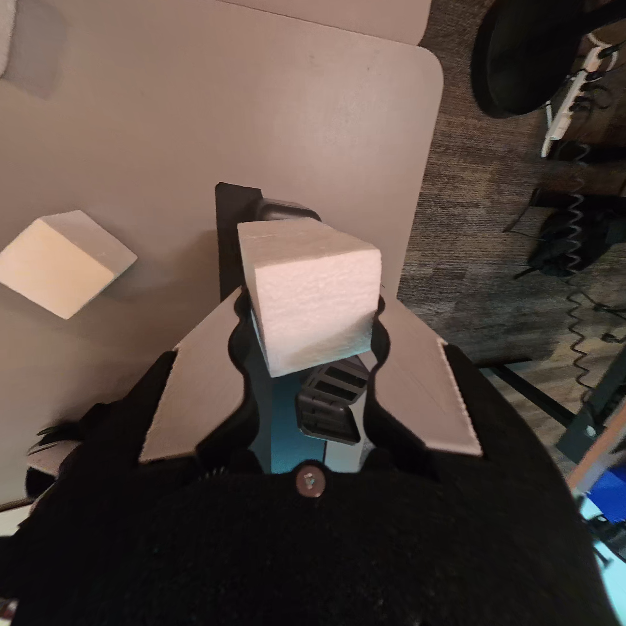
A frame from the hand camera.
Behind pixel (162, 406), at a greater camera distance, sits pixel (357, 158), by 16.0 centimeters.
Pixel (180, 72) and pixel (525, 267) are 175.5 centimeters apart.
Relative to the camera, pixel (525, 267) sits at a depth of 142.0 centimeters.
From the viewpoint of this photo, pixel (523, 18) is 83.2 centimeters away.
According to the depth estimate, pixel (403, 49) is 20.3 centimeters from the camera.
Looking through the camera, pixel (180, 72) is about 17.7 centimeters away.
